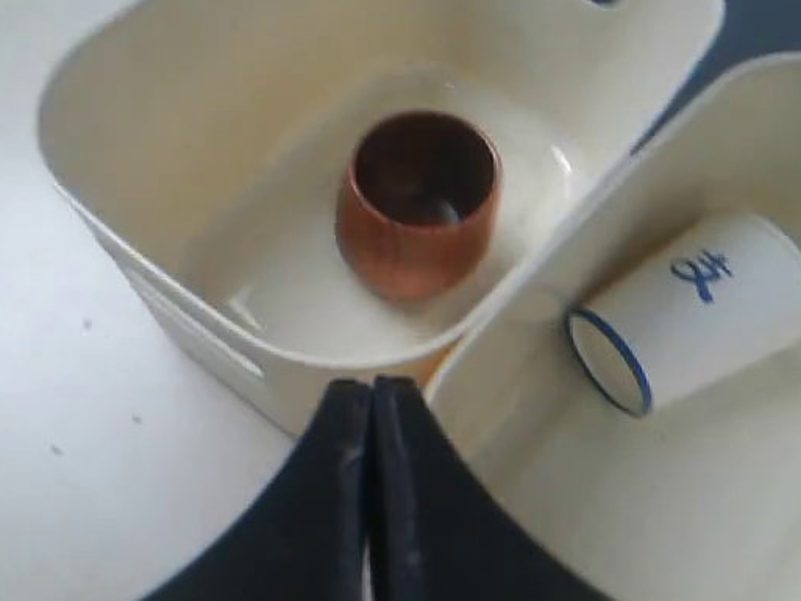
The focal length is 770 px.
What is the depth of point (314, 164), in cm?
42.8
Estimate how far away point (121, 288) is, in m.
0.388
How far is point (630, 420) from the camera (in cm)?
35.6
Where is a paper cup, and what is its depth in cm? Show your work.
Pixel: (728, 295)
Edges: (663, 251), (726, 376)
Span in the image = sqrt((726 - 663)^2 + (376 - 251)^2) = 140 px
Physical span ≈ 5.9 cm
Depth = focal length * physical span / span in the image = 770 * 5.9 / 140 = 32.5 cm
